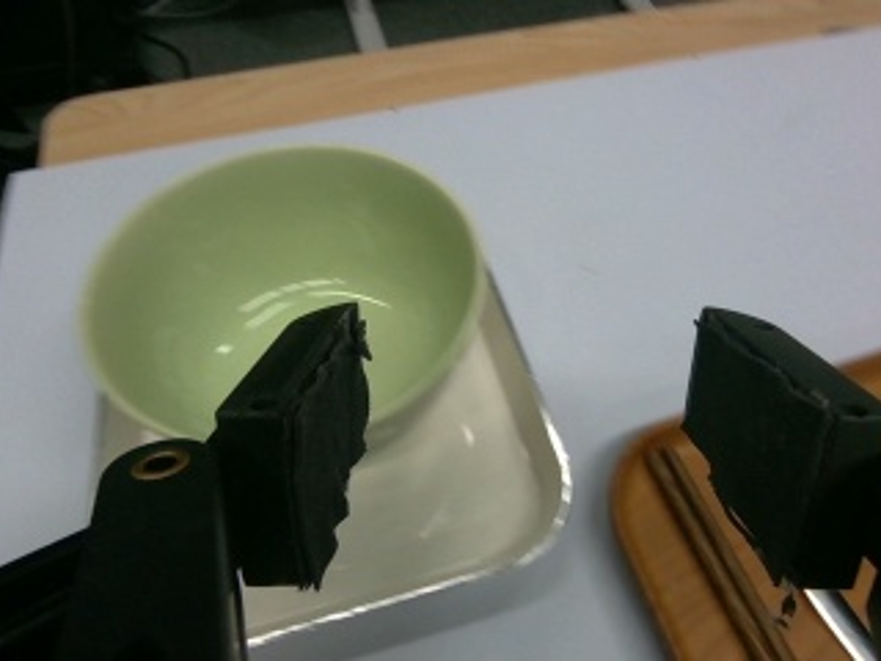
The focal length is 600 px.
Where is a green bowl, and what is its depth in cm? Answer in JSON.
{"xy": [309, 227], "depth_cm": 23.1}
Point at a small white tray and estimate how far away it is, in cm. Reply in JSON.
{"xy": [458, 488], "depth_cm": 21.0}
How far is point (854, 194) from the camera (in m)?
0.310
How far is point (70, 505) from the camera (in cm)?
20.5
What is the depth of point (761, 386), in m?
0.082
